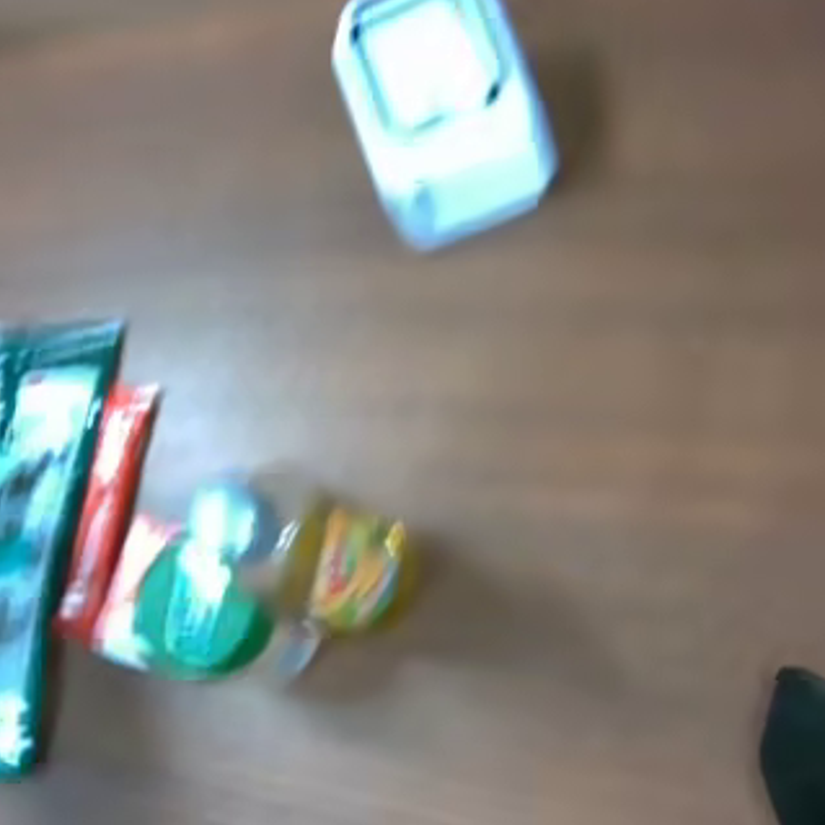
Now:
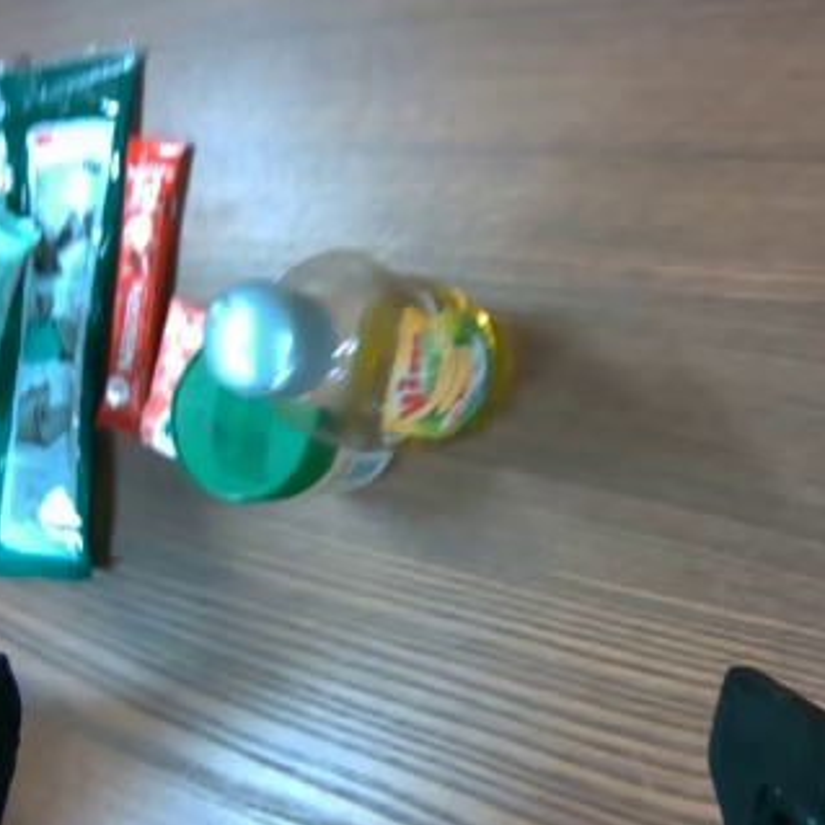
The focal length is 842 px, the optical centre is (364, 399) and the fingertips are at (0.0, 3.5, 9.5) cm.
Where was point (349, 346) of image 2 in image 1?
[292, 528]
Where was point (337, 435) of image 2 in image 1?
[276, 608]
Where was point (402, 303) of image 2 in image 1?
[331, 503]
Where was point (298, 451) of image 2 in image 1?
[245, 622]
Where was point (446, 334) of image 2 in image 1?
[363, 535]
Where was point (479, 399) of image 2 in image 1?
[388, 596]
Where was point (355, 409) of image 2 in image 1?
[292, 580]
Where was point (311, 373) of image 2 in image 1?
[264, 544]
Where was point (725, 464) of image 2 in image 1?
[577, 648]
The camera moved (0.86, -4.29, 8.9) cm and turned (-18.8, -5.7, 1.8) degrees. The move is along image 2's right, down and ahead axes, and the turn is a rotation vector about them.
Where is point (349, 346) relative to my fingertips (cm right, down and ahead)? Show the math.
In image 1: (292, 528)
Lens distortion: small
Corrected for the turn = (292, 528) rotated by (18.8, 5.7, -1.8) degrees = (376, 250)
Disparity in y = 250 - 346 = -96 px
Pixels from centre = 250 - 399 = -149 px
Depth = (focal length * move down - pixels from centre * move ahead) / disparity = (842 * (-4.29) - (-149) * 8.9) / (-96) = (-3612.18 - (-1326.1)) / (-96) = -2286.08 / (-96) = 23.8 cm
Right of the camera = (x - centre x) * depth / focal length = (349 - 364) * 23.8 / 842 = -0.4 cm
Down from the camera = (y - centre y) * depth / focal length = (346 - 399) * 23.8 / 842 = -1.5 cm
Offset = (right, down, depth) - fingertips = (-0.4, -1.5, 23.8) - (0.0, 3.5, 9.5) = (-0.4, -5.0, 14.3) cm
Would closing now pinch that exact spot? no
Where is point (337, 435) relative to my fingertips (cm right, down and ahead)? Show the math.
In image 1: (276, 608)
Lens distortion: small
Corrected for the turn = (276, 608) rotated by (18.8, 5.7, -1.8) degrees = (364, 328)
Disparity in y = 328 - 435 = -107 px
Pixels from centre = 328 - 399 = -71 px
Depth = (focal length * move down - pixels from centre * move ahead) / disparity = (842 * (-4.29) - (-71) * 8.9) / (-107) = (-3612.18 - (-631.9)) / (-107) = -2980.28 / (-107) = 27.9 cm
Right of the camera = (x - centre x) * depth / focal length = (337 - 364) * 27.9 / 842 = -0.9 cm
Down from the camera = (y - centre y) * depth / focal length = (435 - 399) * 27.9 / 842 = 1.2 cm
Offset = (right, down, depth) - fingertips = (-0.9, 1.2, 27.9) - (0.0, 3.5, 9.5) = (-0.9, -2.3, 18.4) cm
Would closing now pinch that exact spot? no
